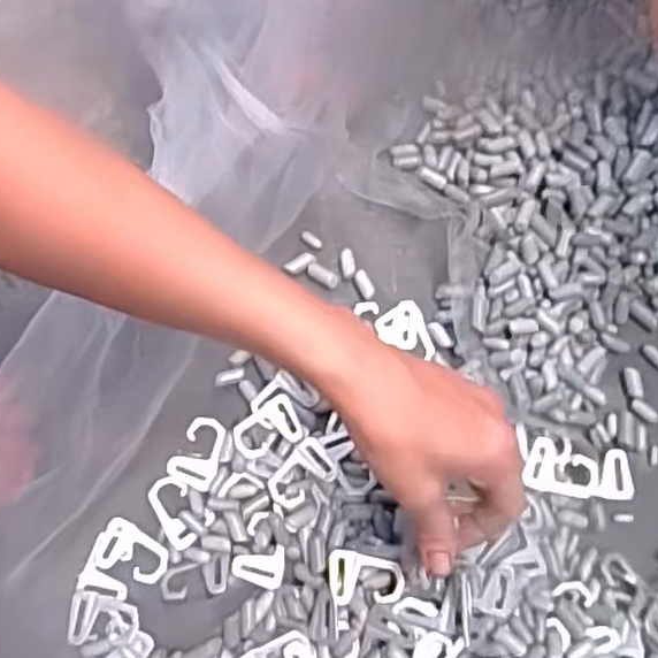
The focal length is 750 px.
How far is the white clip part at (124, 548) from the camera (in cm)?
45.9
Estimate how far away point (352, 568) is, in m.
0.425
